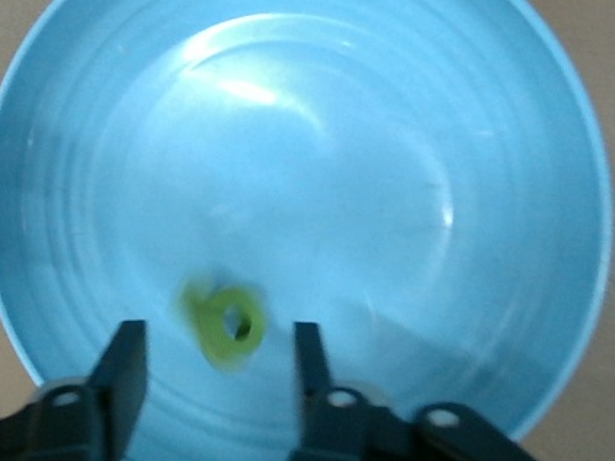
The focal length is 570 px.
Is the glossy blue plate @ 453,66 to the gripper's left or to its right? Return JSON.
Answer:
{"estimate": "right"}
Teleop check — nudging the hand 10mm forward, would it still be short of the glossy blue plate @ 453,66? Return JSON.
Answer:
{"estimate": true}
